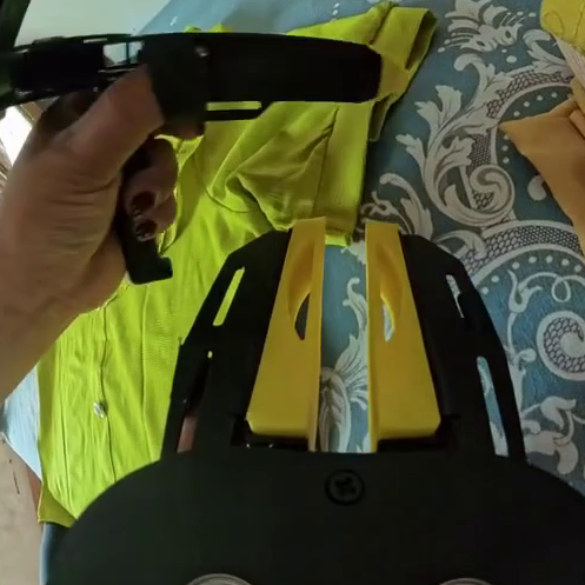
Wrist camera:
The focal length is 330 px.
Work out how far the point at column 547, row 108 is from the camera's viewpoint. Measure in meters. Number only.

0.122

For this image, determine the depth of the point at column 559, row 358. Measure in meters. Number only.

0.117

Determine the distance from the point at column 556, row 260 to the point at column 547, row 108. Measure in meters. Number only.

0.085

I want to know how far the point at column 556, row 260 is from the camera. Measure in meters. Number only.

0.121

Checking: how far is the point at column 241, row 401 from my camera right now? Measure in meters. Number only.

0.070

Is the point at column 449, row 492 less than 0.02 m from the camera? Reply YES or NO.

NO

